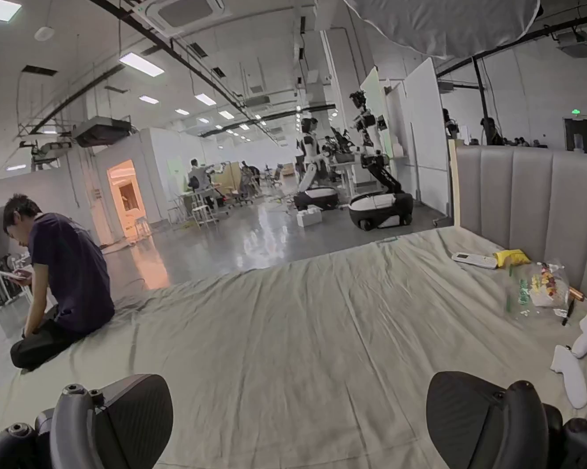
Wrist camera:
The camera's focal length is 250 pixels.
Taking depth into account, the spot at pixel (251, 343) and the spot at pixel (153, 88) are 7.90 metres apart.
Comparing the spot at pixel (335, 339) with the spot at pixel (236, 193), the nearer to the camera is the spot at pixel (335, 339).
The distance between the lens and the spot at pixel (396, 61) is 5.38 metres.
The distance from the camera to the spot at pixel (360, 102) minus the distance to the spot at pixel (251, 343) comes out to 1.89 metres.
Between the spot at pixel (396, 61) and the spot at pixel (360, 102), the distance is 4.84 metres.
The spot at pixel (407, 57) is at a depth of 5.32 metres.
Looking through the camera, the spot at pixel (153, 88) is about 5.72 metres away.
